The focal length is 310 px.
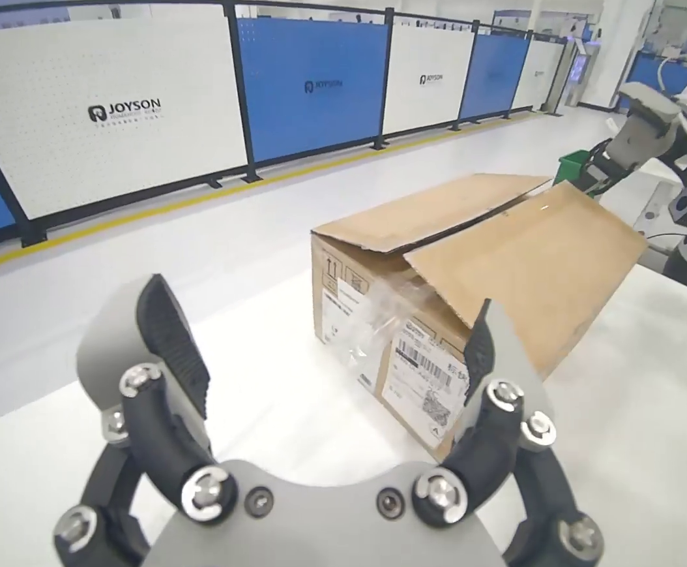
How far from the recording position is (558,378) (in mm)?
398

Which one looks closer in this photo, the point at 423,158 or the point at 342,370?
the point at 342,370

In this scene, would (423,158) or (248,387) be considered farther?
(423,158)

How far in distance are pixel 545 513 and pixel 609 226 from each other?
391mm

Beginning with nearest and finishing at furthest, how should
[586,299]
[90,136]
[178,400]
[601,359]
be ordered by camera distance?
[178,400] < [586,299] < [601,359] < [90,136]

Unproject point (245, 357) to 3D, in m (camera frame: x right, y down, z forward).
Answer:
(-0.127, 0.096, 0.398)

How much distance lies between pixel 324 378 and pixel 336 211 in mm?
1855

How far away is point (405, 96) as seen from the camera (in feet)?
10.413

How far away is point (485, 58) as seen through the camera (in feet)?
12.044

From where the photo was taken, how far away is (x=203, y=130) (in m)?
2.115

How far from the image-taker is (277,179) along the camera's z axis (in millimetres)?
2535

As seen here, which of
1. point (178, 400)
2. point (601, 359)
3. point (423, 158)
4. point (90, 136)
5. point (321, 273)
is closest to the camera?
point (178, 400)

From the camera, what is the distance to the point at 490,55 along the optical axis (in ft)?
12.164

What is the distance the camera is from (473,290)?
24.0 centimetres

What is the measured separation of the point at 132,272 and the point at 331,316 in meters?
1.591

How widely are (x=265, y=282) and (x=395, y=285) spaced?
130.9 centimetres

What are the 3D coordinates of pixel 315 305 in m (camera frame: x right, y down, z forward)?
(-0.035, 0.027, 0.393)

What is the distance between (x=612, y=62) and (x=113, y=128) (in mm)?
7757

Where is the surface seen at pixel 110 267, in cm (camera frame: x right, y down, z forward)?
(-123.3, -8.4, 155.0)

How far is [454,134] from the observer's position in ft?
12.656

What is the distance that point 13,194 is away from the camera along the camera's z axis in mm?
1581

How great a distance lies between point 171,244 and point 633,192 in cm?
358.1

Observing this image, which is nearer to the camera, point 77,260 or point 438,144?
point 77,260
